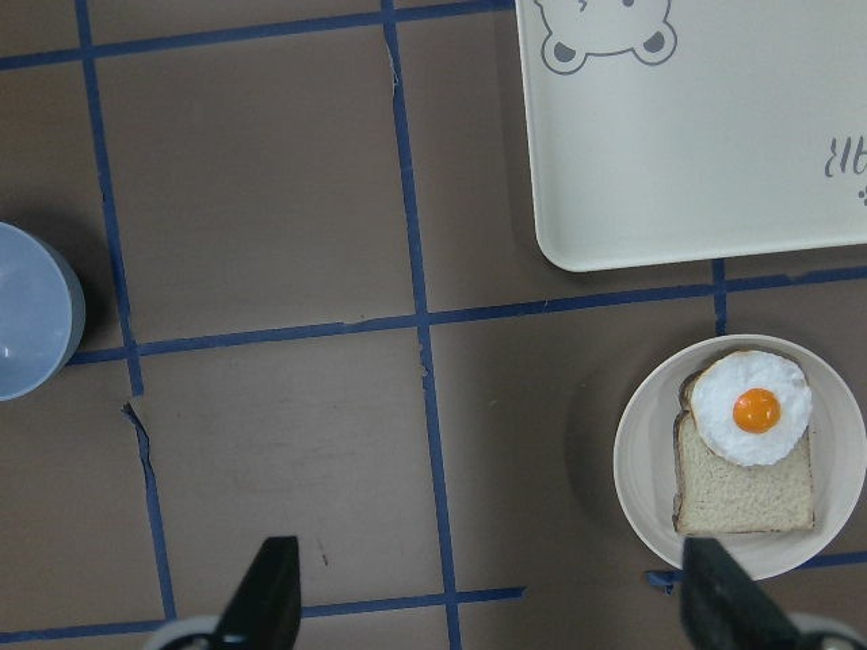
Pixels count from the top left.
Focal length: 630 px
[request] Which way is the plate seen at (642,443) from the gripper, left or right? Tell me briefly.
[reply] Right, judging by the image.
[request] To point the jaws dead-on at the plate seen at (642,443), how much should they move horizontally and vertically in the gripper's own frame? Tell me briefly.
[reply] Shift 15.6 cm to the right and 7.6 cm down.
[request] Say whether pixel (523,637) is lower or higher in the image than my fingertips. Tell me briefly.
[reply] Pixel (523,637) is lower in the image.
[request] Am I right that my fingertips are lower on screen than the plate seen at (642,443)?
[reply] Yes.
